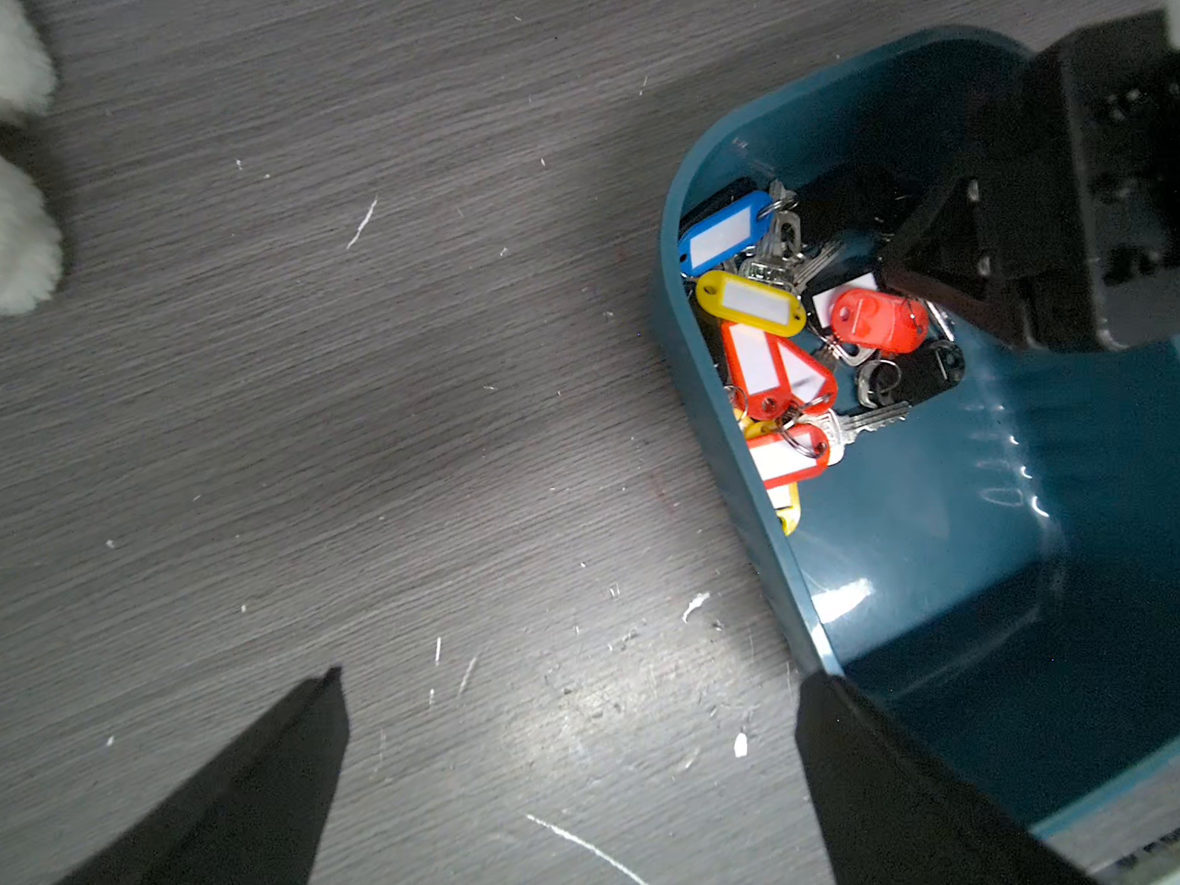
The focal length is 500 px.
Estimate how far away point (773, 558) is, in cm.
16.3
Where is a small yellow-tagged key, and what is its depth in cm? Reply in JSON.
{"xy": [745, 302], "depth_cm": 21.1}
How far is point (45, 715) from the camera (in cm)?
19.6
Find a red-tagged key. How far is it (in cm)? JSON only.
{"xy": [878, 320], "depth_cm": 21.9}
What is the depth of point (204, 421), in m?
0.206
